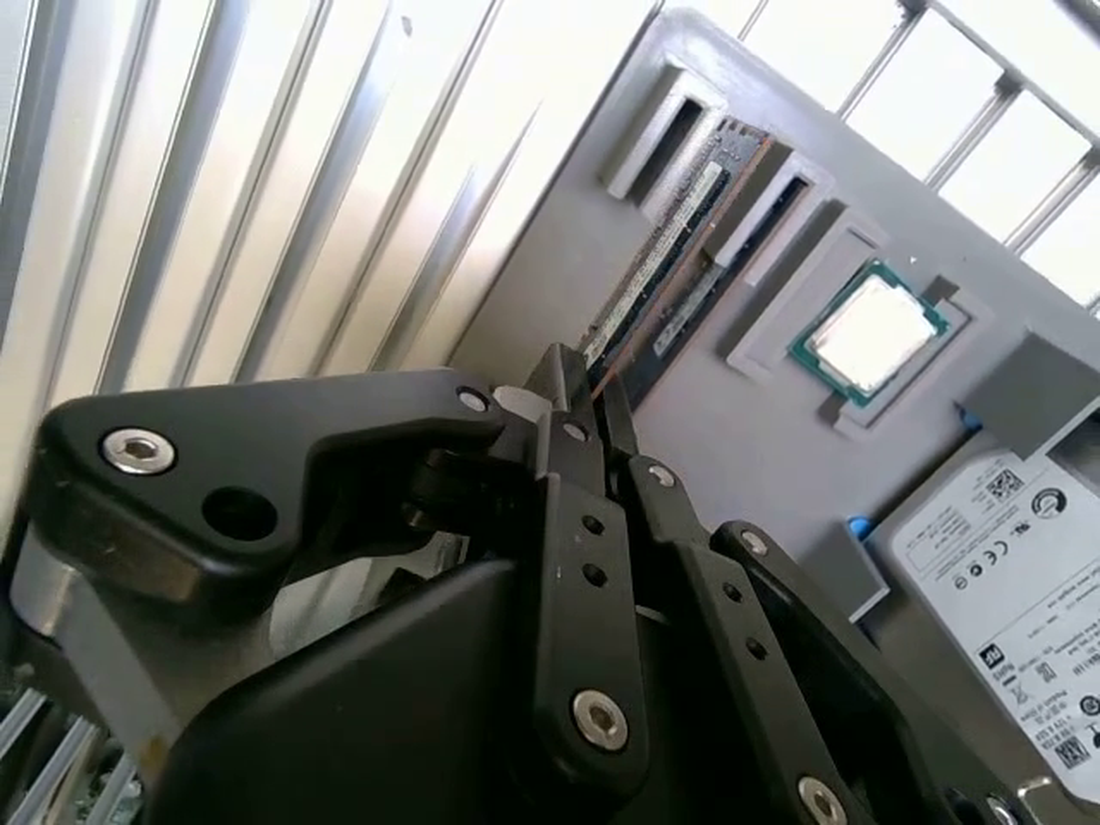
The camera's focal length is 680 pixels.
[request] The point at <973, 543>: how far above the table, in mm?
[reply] ~37 mm
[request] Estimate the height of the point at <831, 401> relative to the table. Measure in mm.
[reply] ~0 mm
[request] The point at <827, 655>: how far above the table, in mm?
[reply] ~142 mm
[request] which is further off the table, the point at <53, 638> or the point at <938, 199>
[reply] the point at <53, 638>
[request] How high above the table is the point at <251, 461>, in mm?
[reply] ~150 mm
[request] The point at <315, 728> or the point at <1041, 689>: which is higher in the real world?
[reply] the point at <315, 728>
